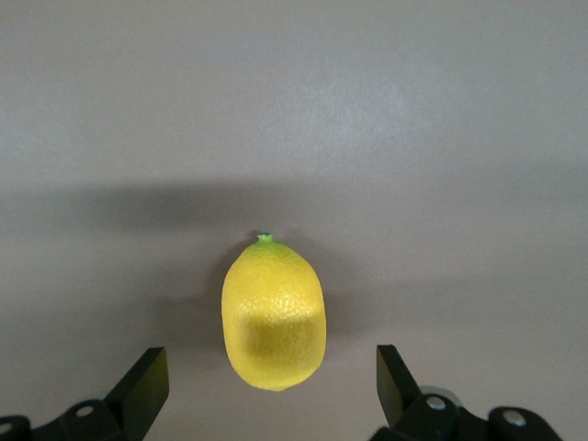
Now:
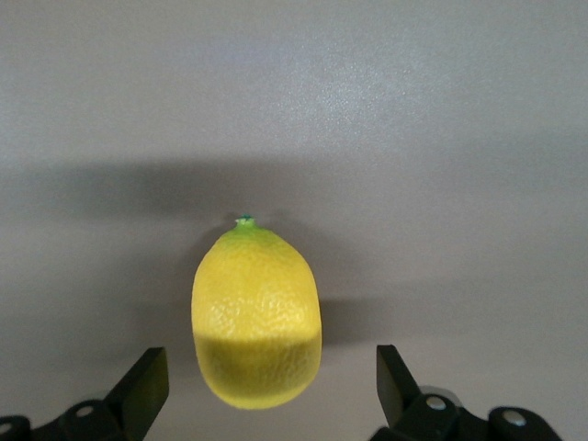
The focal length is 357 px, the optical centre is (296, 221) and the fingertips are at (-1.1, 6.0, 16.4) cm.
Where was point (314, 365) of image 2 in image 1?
[321, 349]
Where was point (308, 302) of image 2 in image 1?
[315, 301]
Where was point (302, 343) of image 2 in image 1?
[311, 333]
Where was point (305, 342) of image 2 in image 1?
[313, 332]
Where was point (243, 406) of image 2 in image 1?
[262, 386]
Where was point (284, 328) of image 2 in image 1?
[297, 321]
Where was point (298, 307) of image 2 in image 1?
[308, 305]
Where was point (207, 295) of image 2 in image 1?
[236, 294]
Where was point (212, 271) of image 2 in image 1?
[240, 276]
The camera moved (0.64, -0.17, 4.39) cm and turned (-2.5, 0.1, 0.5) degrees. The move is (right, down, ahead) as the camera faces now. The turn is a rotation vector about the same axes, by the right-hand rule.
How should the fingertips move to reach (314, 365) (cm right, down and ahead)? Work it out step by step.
In image 1: (321, 349)
Lens distortion: small
With the camera's turn undone = (321, 349) rotated by (2.5, -0.1, -0.5) degrees = (321, 331)
Disparity in y = 331 - 365 = -34 px
Pixels from centre = 331 - 221 = 110 px
Depth = (focal length * move down - pixels from centre * move ahead) / disparity = (357 * (-0.17) - 110 * 4.39) / (-34) = (-60.69 - 482.9) / (-34) = -543.59 / (-34) = 16.0 cm
Right of the camera = (x - centre x) * depth / focal length = (314 - 296) * 16.0 / 357 = 0.8 cm
Down from the camera = (y - centre y) * depth / focal length = (365 - 221) * 16.0 / 357 = 6.5 cm
From the fingertips = (right, down, depth) - fingertips = (0.8, 6.5, 16.0) - (-1.1, 6.0, 16.4) = (1.9, 0.5, -0.4) cm
Between the fingers? yes
